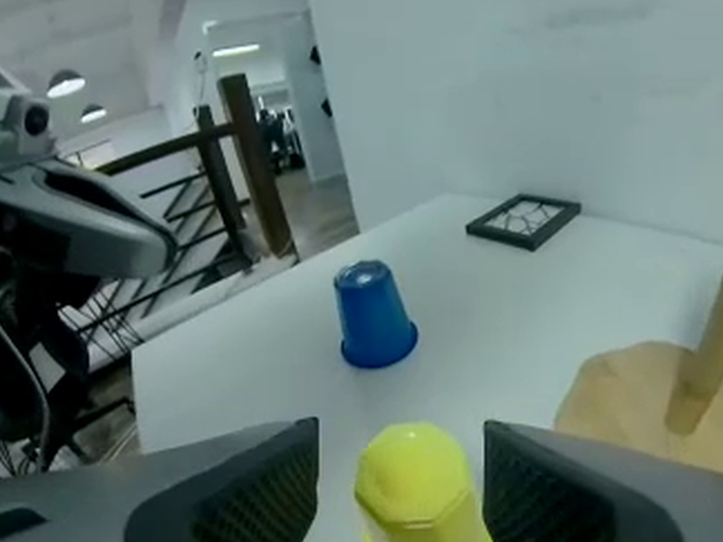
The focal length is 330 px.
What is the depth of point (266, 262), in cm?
219.4
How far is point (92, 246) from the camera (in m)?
0.126
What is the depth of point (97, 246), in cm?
12.7
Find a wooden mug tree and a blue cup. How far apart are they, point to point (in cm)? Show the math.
Wooden mug tree: at (659, 398), depth: about 19.0 cm
Blue cup: at (382, 335), depth: about 28.2 cm
Gap across the image: about 19.7 cm
Depth gap = 28.2 - 19.0 = 9.2 cm
Straight-line distance = sqrt(gap across the image^2 + depth gap^2) = sqrt(19.7^2 + 9.2^2) = 21.7 cm
